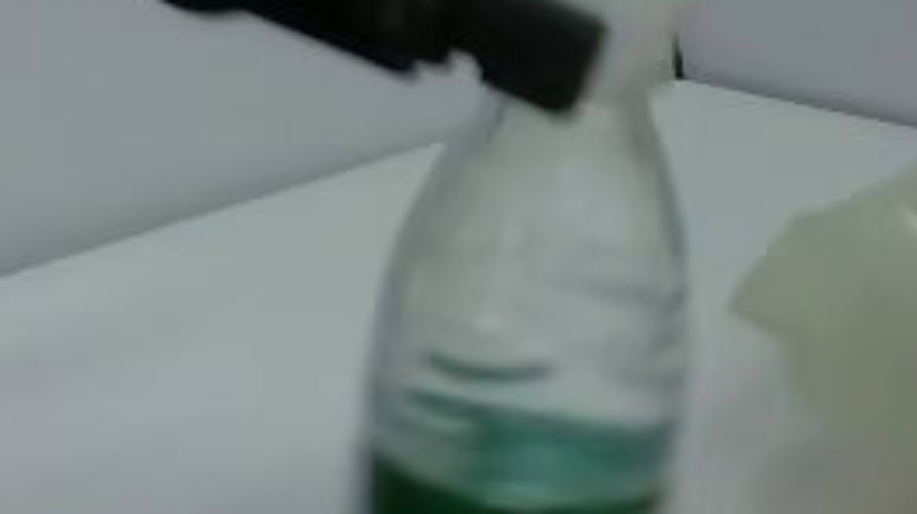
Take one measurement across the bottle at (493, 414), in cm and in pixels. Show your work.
Physical size: about 5.8 cm
Edge pixels: (368, 402), (675, 433)
Size in the image = sqrt((675 - 368)^2 + (433 - 402)^2) = 309 px
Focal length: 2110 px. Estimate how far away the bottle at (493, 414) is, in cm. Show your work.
Distance = focal length * physical size / size in the image = 2110 * 5.8 / 309 = 39.6 cm
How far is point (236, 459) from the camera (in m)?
0.655
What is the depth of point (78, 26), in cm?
90.5
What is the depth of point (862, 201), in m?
0.613
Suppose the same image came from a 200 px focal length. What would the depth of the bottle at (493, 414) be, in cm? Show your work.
Distance = focal length * physical size / size in the image = 200 * 5.8 / 309 = 3.8 cm
